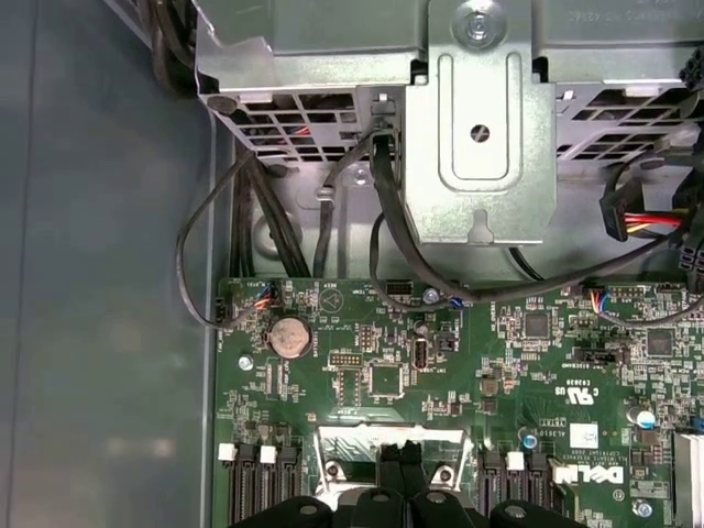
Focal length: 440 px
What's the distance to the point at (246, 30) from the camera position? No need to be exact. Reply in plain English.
The distance between the lens and the point at (246, 30) is 14 cm.
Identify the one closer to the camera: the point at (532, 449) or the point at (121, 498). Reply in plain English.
Checking the point at (532, 449) against the point at (121, 498), the one with less depth is the point at (121, 498).
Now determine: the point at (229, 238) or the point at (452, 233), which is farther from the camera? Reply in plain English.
From the camera's viewpoint, the farther of the point at (229, 238) and the point at (452, 233) is the point at (229, 238).
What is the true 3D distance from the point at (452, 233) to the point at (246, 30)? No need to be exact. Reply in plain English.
The point at (452, 233) and the point at (246, 30) sit about 10 cm from each other.
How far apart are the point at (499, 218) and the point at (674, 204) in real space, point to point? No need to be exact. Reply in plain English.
The vector from the point at (499, 218) to the point at (674, 204) has a length of 8 cm.
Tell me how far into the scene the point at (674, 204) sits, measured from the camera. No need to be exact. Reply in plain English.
The depth of the point at (674, 204) is 17 cm.
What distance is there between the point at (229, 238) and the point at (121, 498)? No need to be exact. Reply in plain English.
Measured point to point, the point at (229, 238) and the point at (121, 498) are 13 cm apart.
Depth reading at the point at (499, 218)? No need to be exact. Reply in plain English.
The estimated depth of the point at (499, 218) from the camera is 14 cm.
